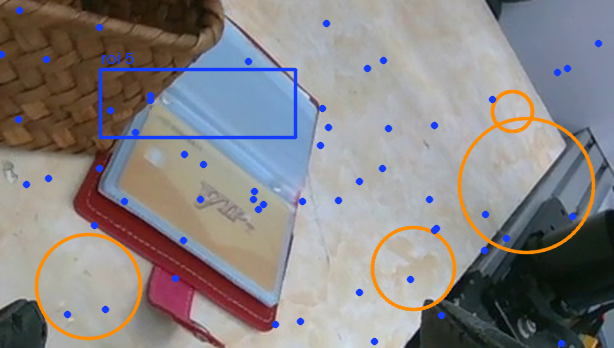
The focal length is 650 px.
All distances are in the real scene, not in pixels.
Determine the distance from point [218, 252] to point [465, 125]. ~32.4 cm
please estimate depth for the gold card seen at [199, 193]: ~28.1 cm
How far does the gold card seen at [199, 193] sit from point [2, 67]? ~11.3 cm
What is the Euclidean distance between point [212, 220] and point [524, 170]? ~39.6 cm
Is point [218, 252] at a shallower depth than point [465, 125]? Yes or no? Yes
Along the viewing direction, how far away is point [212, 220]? ~28.0 cm
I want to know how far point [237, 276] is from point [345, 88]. ~19.3 cm
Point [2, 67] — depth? ~18.3 cm
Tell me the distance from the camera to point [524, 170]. ~60.1 cm
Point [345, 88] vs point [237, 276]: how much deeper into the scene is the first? ~15.7 cm
